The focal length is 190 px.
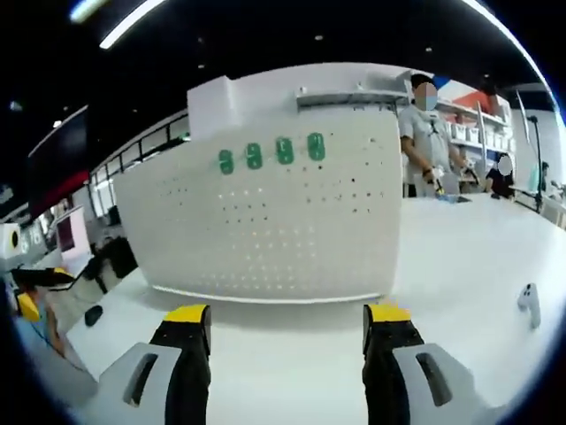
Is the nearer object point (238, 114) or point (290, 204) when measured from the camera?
point (290, 204)

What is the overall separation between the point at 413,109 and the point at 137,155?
17.717ft

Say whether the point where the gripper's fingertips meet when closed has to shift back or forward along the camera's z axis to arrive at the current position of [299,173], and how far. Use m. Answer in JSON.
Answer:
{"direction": "forward", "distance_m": 0.171}

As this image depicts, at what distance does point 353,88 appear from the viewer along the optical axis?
2.171 meters

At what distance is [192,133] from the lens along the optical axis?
2468mm

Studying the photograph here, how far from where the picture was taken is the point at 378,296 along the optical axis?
0.359 meters

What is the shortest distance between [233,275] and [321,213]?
0.775ft

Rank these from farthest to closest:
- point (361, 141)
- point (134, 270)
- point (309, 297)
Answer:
point (134, 270) → point (309, 297) → point (361, 141)

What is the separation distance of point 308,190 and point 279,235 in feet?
0.314

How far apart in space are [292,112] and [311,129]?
2.606 metres

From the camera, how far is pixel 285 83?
2298mm

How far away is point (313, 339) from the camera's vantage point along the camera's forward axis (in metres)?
0.289

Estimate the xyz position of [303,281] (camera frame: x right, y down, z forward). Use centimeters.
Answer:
(3.6, 12.7, 36.9)

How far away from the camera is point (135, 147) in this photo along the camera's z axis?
3.368 m

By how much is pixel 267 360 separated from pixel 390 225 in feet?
1.065

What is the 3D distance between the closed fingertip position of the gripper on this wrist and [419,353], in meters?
0.092

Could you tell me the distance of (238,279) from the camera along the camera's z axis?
1.289 feet

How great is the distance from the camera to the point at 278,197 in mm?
317

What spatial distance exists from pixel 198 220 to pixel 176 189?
82 mm

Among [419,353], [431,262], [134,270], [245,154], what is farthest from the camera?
[134,270]

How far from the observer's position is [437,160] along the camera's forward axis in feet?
3.348

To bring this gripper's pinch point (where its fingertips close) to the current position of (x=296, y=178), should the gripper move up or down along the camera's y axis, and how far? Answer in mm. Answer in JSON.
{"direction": "up", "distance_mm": 122}

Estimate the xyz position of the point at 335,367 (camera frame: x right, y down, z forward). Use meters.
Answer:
(0.079, 0.236, 0.223)

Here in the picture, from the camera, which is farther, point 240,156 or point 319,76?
point 319,76

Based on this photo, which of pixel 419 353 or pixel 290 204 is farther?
pixel 290 204

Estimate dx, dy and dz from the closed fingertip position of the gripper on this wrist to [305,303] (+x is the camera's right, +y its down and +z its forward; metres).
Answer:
(0.031, 0.132, 0.260)

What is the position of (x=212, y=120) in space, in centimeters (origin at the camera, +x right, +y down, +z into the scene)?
(-111.0, -148.1, 239.1)
